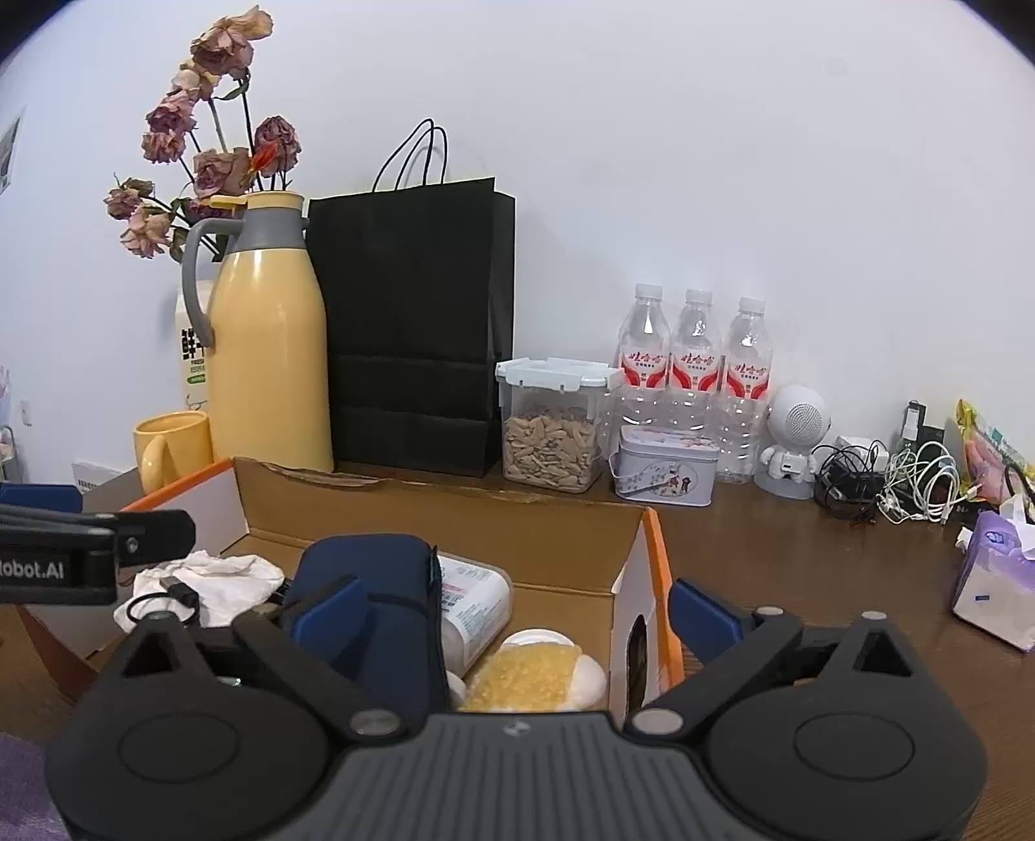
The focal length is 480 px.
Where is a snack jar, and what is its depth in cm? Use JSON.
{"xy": [555, 404], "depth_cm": 48.0}
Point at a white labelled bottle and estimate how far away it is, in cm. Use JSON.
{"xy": [749, 345], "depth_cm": 50.9}
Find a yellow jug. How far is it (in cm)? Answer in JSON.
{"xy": [260, 334], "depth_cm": 40.0}
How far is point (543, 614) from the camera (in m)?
0.300
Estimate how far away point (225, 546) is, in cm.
33.5
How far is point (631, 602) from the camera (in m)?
0.259
